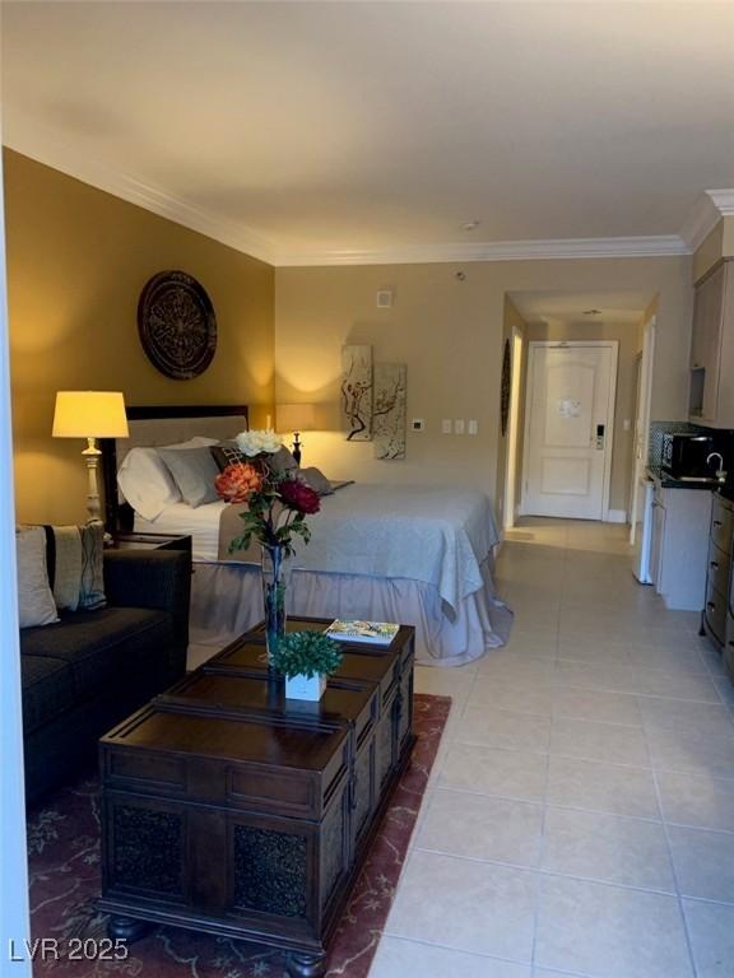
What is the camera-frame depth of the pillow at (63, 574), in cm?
295.1
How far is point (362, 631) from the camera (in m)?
2.664
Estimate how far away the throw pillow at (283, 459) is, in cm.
487.1
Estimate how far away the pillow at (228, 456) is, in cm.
450.4
